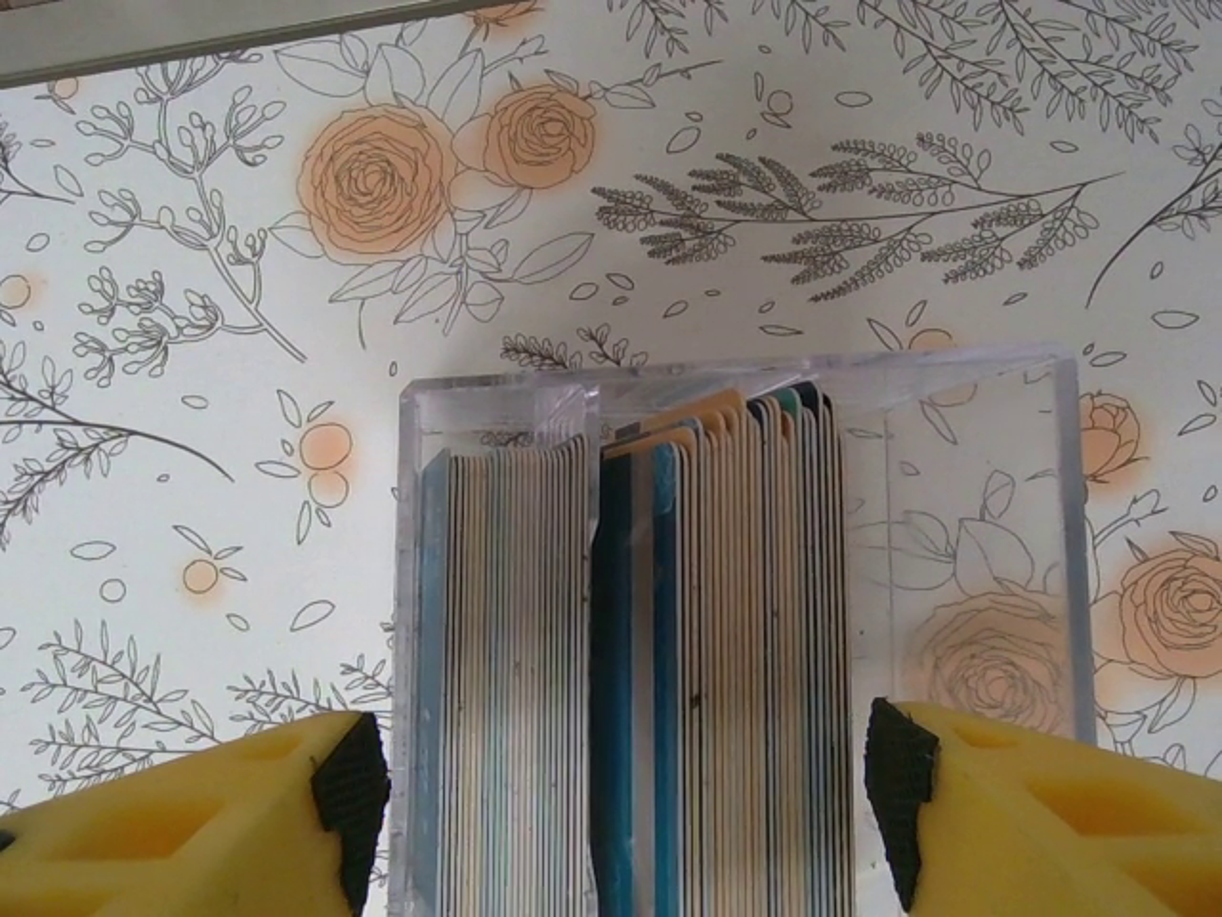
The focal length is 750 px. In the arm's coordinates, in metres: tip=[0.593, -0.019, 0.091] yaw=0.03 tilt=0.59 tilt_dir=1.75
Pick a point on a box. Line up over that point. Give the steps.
Box: pixel (974, 575)
Spot straight below the gripper: (630, 729)
Error right in the picture ≈ 0.069 m
Error up in the picture ≈ 0.019 m
Picture right, in the arm's axes = (cos(yaw), sin(yaw)) = (cos(0.03), sin(0.03)) = (1.000, 0.030)
Picture up, in the arm's axes = (-sin(yaw), cos(yaw)) = (-0.030, 1.000)
Move = error right × picture right + error up × picture up = 0.069 × (1.000, 0.030) + 0.019 × (-0.030, 1.000) = (0.068, 0.021) m
New position = tip + move = (0.593, -0.019) + (0.068, 0.021) = (0.661, 0.002) m
Distance to move = √(0.068² + 0.021²) = 0.071 m
Lined up before moving (within 0.02 m)? 0.071 ≥ 0.02, so no
